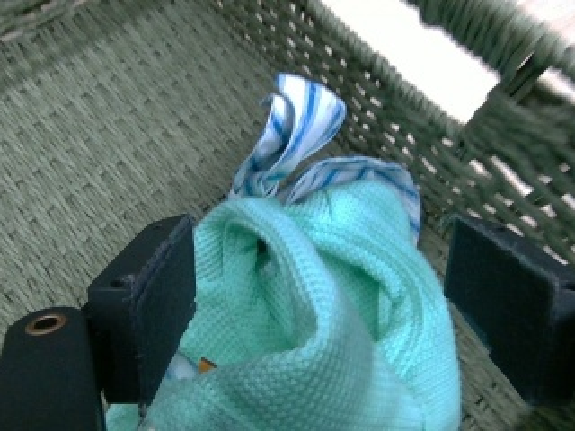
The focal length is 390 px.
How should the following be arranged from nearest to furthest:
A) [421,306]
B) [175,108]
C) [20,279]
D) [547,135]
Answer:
1. [547,135]
2. [421,306]
3. [20,279]
4. [175,108]

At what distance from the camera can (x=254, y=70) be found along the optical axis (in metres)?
0.229

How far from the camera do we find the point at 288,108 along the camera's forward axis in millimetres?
144

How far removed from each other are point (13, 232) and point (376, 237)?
179 millimetres

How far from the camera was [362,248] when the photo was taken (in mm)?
164

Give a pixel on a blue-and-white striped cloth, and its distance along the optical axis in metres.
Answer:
[297, 126], 0.146 metres

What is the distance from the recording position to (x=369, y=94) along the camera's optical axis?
0.546 ft

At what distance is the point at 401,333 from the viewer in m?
0.151

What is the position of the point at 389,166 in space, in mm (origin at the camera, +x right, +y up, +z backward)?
(47, 23, -182)

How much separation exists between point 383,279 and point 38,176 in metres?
0.184

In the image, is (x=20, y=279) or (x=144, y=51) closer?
(x=20, y=279)

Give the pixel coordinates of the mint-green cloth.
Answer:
(320, 306)

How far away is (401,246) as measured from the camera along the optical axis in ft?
0.529

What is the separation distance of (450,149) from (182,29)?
0.181m

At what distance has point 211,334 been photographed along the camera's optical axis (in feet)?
0.540

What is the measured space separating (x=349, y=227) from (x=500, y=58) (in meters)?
0.084

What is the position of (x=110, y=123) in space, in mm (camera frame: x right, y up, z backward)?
(-99, 52, -218)

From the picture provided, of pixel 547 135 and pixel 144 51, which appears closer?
pixel 547 135

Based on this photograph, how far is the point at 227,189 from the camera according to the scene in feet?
0.668
